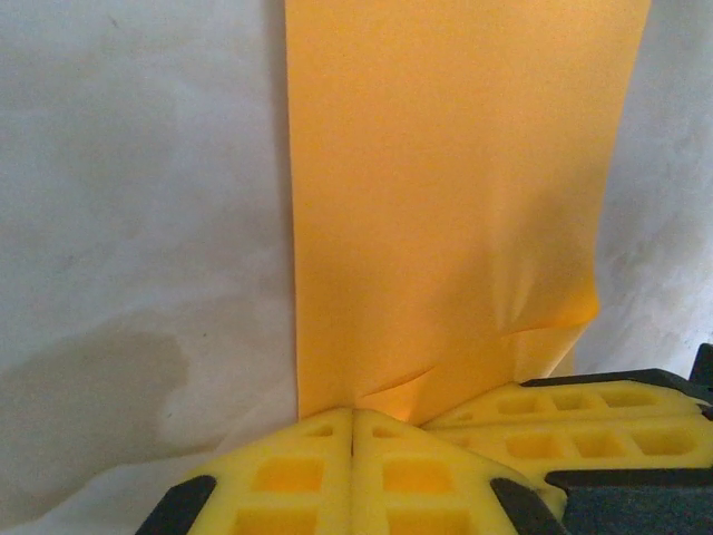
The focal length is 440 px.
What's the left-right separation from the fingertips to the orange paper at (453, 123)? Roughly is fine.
right: 2cm

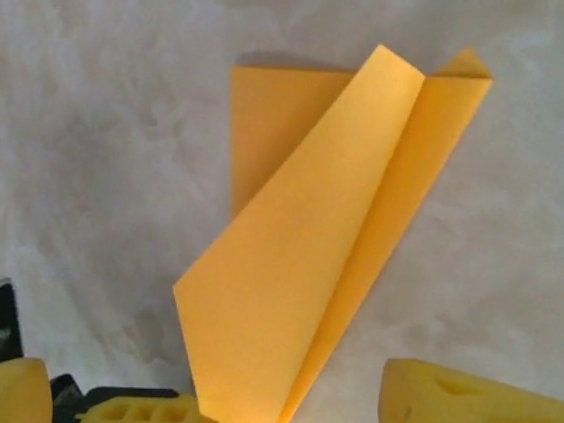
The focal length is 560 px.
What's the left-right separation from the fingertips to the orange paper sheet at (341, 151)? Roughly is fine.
right: 3cm

